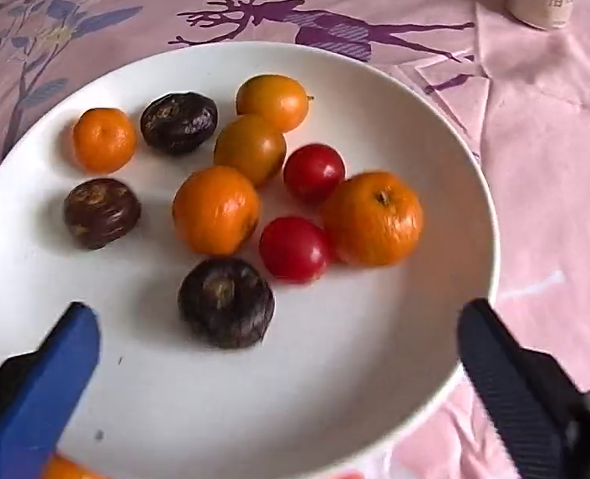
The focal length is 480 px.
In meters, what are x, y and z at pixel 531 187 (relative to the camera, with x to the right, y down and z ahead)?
(0.136, -0.027, 0.252)

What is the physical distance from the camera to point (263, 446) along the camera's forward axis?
6.88 inches

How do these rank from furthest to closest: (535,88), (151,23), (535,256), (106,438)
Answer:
(151,23), (535,88), (535,256), (106,438)

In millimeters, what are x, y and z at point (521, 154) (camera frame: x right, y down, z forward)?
(138, -48, 266)

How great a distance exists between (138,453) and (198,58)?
22.8 cm

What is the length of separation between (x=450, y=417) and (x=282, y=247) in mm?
104

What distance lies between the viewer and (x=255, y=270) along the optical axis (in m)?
0.204

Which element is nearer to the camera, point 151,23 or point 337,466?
point 337,466

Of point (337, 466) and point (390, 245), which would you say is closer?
point (337, 466)

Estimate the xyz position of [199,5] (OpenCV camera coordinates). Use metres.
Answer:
(-0.083, -0.203, 0.377)

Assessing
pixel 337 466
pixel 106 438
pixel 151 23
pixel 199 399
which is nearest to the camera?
pixel 337 466

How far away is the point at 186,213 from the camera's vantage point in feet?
0.688

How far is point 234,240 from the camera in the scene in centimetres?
20.8

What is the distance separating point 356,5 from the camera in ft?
1.217

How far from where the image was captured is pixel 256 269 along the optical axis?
0.224m

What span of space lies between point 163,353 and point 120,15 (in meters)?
0.316

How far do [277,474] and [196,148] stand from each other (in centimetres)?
18.3

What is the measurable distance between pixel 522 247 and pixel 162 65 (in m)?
0.236

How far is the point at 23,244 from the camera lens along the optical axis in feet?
0.733

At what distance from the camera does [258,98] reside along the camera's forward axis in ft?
0.827

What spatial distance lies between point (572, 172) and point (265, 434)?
22.7cm

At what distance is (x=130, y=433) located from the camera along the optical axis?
6.97 inches

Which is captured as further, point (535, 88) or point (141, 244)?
point (535, 88)
